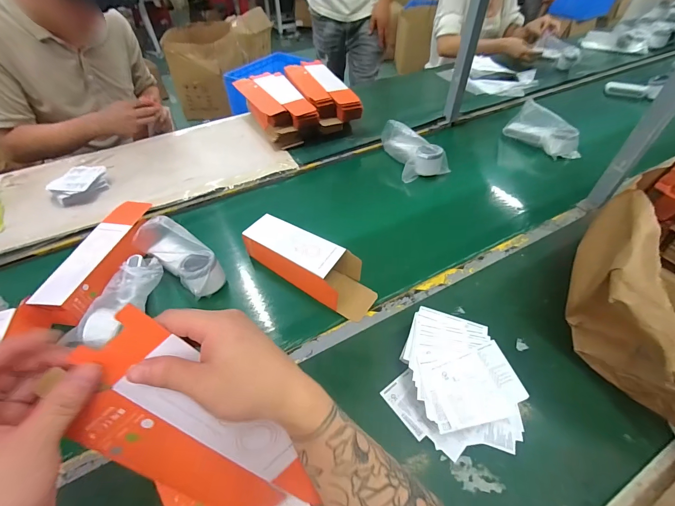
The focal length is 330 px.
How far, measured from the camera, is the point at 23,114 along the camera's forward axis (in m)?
0.800

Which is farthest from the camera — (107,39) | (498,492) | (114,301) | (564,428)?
(107,39)

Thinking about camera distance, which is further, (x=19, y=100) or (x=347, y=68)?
(x=347, y=68)

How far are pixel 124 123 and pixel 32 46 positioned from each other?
9.62 inches

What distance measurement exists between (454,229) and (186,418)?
0.538 m

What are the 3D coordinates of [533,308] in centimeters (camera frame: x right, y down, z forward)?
(30.5, 8.7, 50.6)

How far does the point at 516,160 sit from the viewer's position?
2.829 feet

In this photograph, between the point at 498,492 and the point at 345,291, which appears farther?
the point at 345,291

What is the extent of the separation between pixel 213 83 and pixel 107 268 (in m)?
2.108

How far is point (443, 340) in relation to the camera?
41.5 centimetres

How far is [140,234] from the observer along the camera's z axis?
54.4 cm

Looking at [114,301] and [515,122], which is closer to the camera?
[114,301]

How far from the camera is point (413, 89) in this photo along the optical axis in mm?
1265

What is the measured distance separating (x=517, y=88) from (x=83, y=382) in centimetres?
126.5

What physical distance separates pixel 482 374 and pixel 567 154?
69.3cm

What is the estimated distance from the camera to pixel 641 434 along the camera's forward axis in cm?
39.0

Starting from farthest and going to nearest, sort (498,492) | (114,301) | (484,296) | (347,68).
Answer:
(347,68) → (484,296) → (114,301) → (498,492)

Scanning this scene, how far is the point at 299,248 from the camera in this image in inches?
20.73

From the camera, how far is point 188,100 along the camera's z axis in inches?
91.91

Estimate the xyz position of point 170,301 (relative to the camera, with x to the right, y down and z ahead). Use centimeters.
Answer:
(-28.7, 8.4, 55.7)

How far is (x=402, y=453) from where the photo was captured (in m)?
0.386

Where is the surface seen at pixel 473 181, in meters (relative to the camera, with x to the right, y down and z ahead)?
(0.339, -0.177, 0.809)

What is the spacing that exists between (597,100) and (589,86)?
0.294 feet
